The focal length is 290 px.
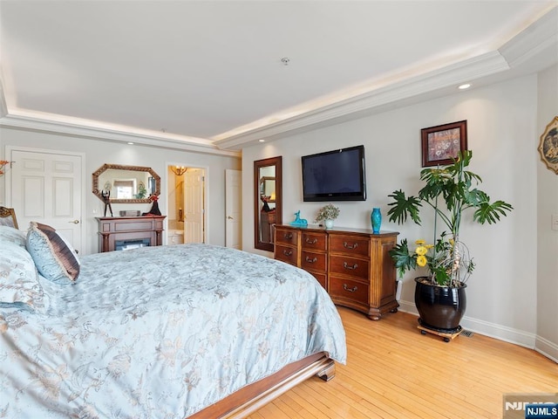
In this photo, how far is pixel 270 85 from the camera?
324 centimetres

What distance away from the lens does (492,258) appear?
275 cm

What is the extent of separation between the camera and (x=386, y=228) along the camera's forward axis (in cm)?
358

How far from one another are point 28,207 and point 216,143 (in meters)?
3.13

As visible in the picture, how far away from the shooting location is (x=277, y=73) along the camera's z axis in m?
2.93

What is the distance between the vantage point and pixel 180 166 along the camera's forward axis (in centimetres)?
589

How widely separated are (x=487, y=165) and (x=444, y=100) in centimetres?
82

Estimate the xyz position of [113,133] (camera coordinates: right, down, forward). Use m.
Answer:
(-2.69, -1.23, 4.69)

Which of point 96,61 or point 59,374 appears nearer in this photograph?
point 59,374

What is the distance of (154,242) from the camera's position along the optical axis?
209 inches

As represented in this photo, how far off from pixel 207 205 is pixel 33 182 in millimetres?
2899

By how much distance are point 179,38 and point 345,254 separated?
2.70 m

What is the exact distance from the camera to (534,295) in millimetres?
2508

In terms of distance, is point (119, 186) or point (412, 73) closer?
point (412, 73)

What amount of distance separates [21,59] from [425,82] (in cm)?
377

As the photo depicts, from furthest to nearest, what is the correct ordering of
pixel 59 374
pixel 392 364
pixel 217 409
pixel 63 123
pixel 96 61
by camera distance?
pixel 63 123 → pixel 96 61 → pixel 392 364 → pixel 217 409 → pixel 59 374

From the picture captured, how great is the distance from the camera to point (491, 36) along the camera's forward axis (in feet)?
7.66

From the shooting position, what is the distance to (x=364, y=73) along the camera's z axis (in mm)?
2969

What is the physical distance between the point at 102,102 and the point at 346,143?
10.6 ft

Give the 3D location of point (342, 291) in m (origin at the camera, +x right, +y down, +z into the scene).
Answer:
(0.75, 0.98, 3.44)

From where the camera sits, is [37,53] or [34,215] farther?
[34,215]

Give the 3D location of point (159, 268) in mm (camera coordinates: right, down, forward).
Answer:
(-842, 416, 2039)

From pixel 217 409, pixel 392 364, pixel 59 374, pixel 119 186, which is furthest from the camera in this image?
pixel 119 186
